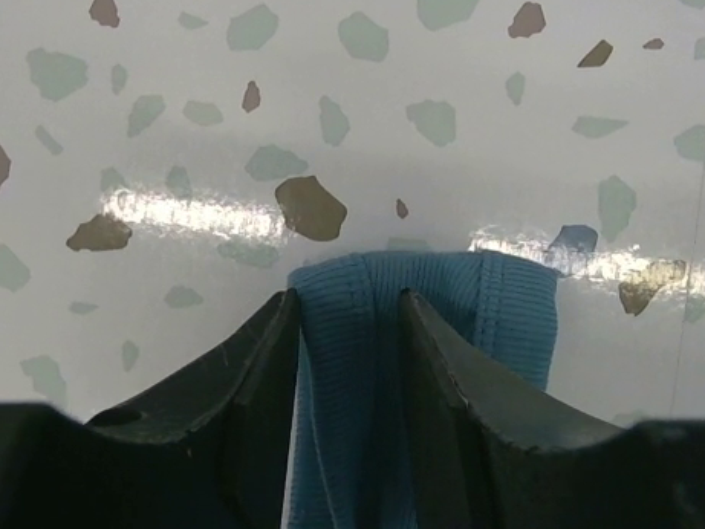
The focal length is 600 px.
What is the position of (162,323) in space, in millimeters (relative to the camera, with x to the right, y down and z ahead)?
(-54, 17, 172)

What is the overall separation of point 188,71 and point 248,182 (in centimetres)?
3.7

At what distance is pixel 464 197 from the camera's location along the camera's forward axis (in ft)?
0.532

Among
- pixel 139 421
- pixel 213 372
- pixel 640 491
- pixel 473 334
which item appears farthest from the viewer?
pixel 473 334

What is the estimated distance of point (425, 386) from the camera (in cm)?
9.7

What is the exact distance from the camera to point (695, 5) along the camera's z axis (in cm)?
15.5

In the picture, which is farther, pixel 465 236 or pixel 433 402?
pixel 465 236

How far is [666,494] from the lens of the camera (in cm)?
3.2

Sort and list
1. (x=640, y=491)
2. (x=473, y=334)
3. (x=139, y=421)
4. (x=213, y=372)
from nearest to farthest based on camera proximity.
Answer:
(x=640, y=491) < (x=139, y=421) < (x=213, y=372) < (x=473, y=334)

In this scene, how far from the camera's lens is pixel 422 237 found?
6.44 inches

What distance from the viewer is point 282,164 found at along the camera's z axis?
0.167 m

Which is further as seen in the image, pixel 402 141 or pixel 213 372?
pixel 402 141

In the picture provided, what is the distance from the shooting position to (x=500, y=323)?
6.11 inches

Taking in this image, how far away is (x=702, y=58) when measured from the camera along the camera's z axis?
0.508ft

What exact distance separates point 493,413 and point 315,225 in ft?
0.327

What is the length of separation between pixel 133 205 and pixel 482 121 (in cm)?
10.1

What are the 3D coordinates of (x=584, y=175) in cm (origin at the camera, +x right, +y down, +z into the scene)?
(6.2, -2.4, 15.9)

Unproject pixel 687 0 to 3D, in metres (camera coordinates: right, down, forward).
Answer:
(0.089, -0.070, 0.155)

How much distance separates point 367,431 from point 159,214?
0.083 metres

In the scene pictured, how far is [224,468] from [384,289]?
0.094 metres

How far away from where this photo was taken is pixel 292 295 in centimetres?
14.1

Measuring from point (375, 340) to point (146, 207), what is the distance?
0.075 metres

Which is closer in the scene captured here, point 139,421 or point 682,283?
point 139,421
